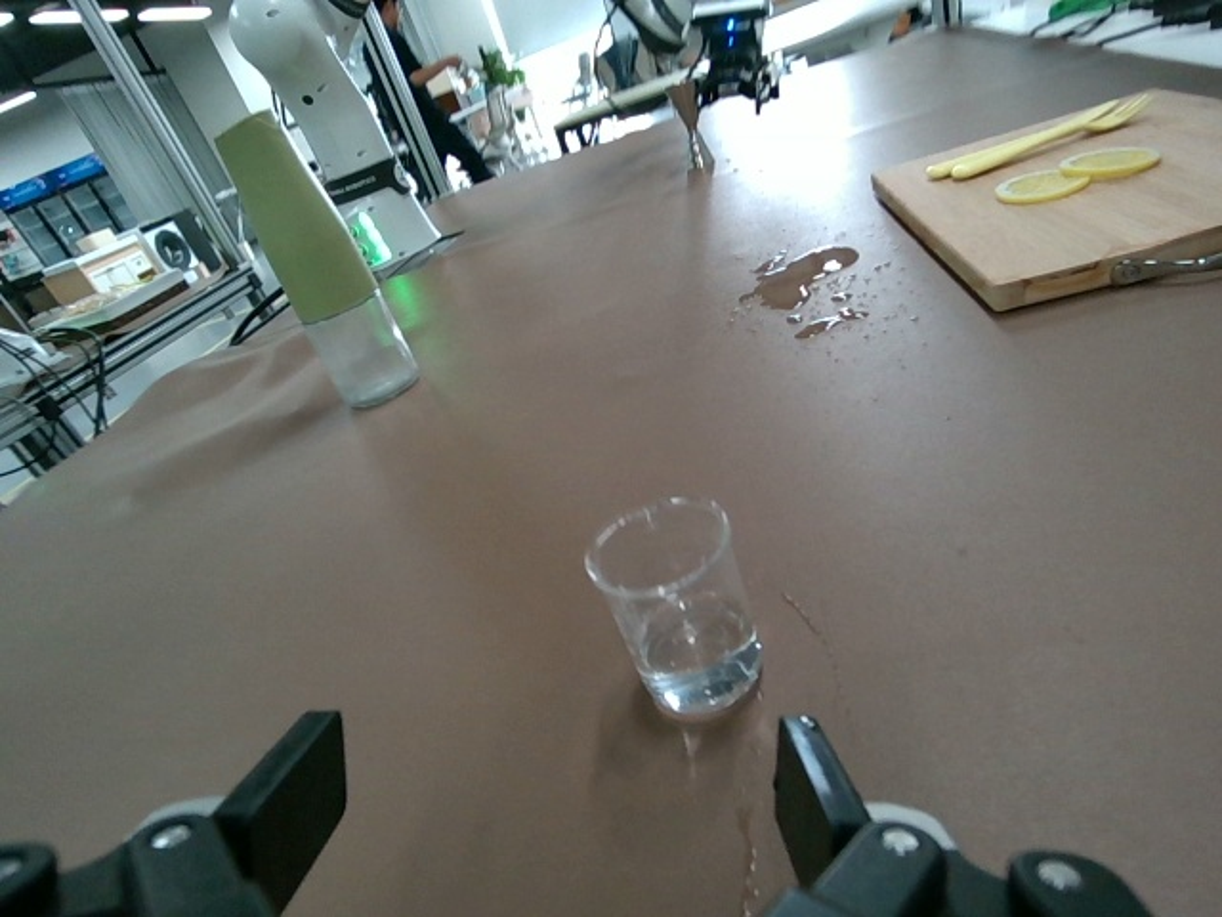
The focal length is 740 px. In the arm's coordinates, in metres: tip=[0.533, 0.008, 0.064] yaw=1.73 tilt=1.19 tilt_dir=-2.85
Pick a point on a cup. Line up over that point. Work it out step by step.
Cup: pixel (680, 554)
Spot straight below the gripper: (667, 913)
Offset right in the image ≈ 0.024 m
Offset up in the image ≈ 0.104 m
Image right, in the arm's axes = (cos(yaw), sin(yaw)) = (cos(1.73), sin(1.73)) = (-0.159, 0.987)
Image up, in the arm's axes = (-sin(yaw), cos(yaw)) = (-0.987, -0.159)
Move = offset right × image right + offset up × image up = 0.024 × (-0.159, 0.987) + 0.104 × (-0.987, -0.159) = (-0.106, 0.007) m
Goal = tip + move = (0.533, 0.008) + (-0.106, 0.007) = (0.427, 0.015) m
Distance to move = √((-0.106)² + 0.007²) = 0.106 m
Already lined up (within 0.02 m)? 0.106 ≥ 0.02, so no
